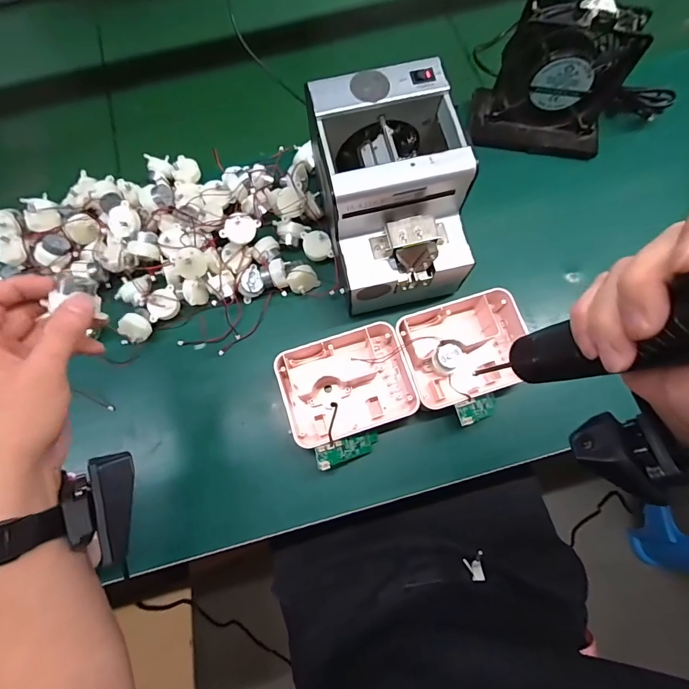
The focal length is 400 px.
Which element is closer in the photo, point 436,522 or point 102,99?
point 436,522

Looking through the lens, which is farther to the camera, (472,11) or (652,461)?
(472,11)

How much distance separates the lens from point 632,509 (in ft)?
3.213

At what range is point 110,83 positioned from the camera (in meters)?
0.555

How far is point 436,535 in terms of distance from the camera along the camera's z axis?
0.482 m

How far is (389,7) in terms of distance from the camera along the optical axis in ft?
2.016

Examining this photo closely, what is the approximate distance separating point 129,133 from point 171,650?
793mm

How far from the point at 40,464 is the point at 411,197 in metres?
0.339

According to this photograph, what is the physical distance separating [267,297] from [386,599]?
360 mm

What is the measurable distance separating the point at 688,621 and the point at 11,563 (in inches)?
50.98

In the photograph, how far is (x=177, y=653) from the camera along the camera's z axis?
0.624 metres

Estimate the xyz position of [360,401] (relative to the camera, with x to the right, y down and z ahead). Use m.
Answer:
(0.017, 0.061, 0.429)

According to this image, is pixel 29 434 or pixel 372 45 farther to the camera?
pixel 372 45

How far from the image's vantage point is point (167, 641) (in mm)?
623

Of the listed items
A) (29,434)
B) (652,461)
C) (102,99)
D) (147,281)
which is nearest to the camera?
(652,461)

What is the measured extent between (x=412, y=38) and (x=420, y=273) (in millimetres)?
462

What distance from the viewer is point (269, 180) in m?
0.472

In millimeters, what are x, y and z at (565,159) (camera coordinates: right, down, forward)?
(278, -234, 504)

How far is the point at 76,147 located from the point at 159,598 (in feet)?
2.348

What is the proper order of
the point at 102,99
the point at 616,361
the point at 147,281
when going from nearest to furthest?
the point at 616,361 < the point at 147,281 < the point at 102,99

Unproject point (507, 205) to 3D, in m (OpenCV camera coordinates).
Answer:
(0.227, -0.194, 0.557)

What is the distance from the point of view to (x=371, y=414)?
16.72 inches

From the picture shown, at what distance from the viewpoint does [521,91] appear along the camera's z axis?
17.75 inches
